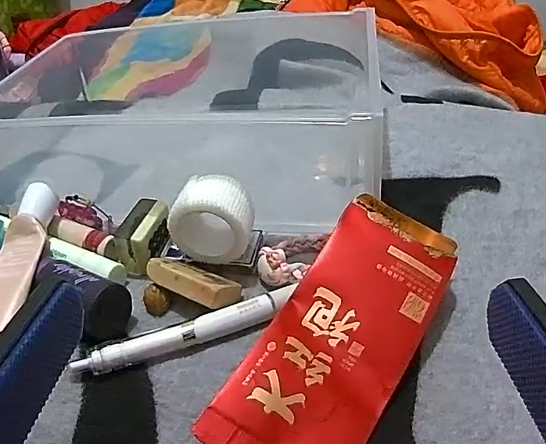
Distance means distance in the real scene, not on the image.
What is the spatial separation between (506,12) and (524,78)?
0.112m

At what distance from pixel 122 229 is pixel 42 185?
58mm

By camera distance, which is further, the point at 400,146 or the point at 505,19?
the point at 505,19

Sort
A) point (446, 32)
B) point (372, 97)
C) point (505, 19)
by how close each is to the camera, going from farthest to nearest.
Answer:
point (505, 19) → point (446, 32) → point (372, 97)

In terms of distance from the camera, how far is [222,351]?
20.3 cm

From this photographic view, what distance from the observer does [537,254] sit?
22.5 cm

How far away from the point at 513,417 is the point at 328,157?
0.141m

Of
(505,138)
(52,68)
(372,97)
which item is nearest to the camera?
(372,97)

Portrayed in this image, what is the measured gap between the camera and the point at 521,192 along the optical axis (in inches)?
10.15

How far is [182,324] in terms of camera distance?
0.671ft

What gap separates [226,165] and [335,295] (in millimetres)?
86

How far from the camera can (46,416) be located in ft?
0.577

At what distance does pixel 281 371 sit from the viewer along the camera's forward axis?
0.171 meters

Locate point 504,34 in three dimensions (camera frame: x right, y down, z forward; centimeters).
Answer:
(32.3, -25.1, 57.8)

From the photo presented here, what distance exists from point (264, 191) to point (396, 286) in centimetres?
8.4

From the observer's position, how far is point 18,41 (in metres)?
1.212

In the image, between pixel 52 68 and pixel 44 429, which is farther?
pixel 52 68

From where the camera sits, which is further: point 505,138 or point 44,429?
point 505,138

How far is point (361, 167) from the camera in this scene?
0.720ft

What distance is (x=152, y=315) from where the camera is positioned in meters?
0.223

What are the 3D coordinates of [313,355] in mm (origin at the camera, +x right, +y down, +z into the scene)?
(15, 51, 178)

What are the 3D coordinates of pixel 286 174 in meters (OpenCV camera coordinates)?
(0.007, -0.023, 0.231)

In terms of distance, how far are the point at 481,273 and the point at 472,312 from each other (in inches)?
1.00
